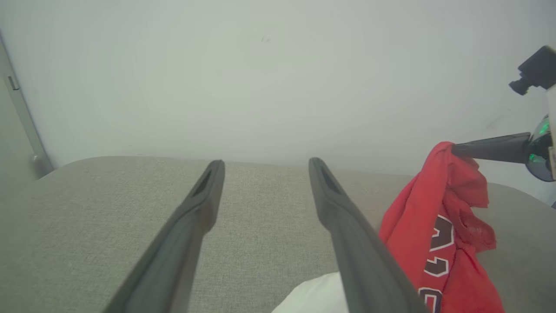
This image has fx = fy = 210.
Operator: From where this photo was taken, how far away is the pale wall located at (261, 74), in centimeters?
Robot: approximately 55.1 cm
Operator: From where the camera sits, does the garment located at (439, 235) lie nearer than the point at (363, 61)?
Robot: yep
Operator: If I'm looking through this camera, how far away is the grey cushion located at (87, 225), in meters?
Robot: approximately 0.270 m
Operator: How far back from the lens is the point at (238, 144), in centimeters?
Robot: approximately 63.4 cm
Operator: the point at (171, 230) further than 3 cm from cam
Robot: yep
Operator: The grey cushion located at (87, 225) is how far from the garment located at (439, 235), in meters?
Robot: approximately 0.462 m
